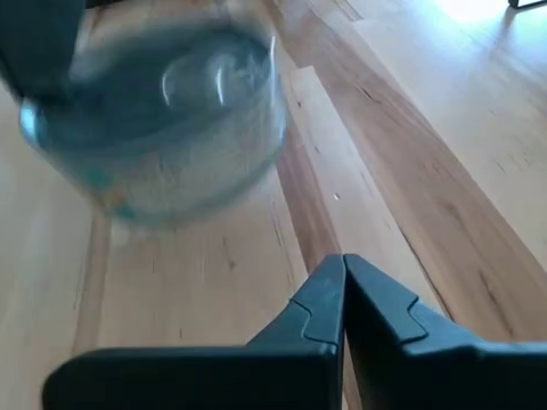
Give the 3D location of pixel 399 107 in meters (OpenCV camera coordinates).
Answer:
(0.074, -0.057, 0.210)

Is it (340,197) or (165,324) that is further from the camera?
(340,197)

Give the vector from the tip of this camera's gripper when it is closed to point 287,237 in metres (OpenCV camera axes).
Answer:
(-0.015, -0.004, 0.060)

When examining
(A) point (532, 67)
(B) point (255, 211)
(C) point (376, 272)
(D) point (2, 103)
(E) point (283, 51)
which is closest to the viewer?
(C) point (376, 272)

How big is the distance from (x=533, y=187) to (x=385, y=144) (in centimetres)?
7.3

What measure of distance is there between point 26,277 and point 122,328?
0.206ft

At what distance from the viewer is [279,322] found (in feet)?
0.216

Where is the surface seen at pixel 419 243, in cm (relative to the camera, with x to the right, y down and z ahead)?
(6.2, 1.6, 15.1)

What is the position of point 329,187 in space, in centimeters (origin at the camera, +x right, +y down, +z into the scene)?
(2.8, -0.9, 18.1)

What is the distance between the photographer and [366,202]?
0.171 m

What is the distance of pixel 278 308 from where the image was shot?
147 millimetres

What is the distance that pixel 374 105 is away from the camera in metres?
0.216

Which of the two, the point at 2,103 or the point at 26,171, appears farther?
the point at 2,103

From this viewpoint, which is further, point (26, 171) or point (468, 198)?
point (26, 171)

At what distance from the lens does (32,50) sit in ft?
0.460

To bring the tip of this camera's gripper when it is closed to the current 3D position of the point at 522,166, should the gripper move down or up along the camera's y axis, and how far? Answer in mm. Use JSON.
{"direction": "up", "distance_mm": 37}

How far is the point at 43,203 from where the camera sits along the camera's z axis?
0.216 meters

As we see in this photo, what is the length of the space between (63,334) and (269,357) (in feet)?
0.512

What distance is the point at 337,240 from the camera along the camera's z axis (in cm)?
16.1

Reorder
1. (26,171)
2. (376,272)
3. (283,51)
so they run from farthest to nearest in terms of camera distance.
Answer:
(283,51), (26,171), (376,272)

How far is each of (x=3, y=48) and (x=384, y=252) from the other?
0.159 meters

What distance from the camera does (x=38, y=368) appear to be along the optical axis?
0.500 feet

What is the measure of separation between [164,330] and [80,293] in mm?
48

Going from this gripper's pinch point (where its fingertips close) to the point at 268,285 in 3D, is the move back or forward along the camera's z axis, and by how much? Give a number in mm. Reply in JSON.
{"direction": "forward", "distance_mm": 47}

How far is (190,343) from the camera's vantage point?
0.477 ft

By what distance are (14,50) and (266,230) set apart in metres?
0.114

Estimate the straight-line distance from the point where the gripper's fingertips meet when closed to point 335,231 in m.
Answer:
0.058
